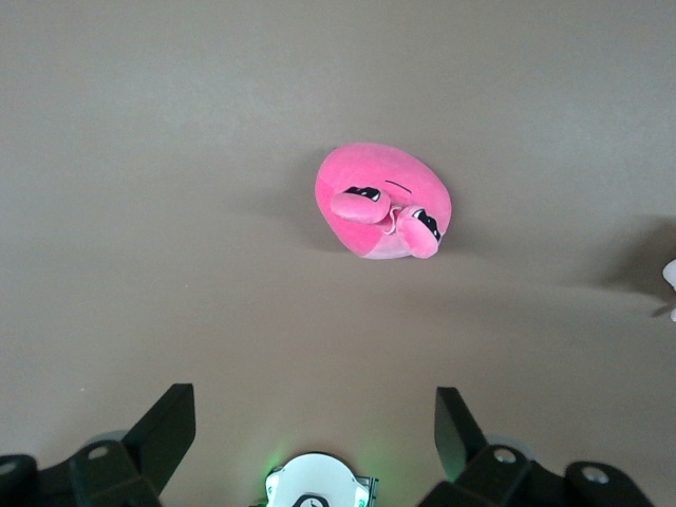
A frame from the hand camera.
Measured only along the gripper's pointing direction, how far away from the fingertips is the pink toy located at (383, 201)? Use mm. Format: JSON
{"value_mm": 274}
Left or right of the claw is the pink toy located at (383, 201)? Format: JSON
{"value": "right"}
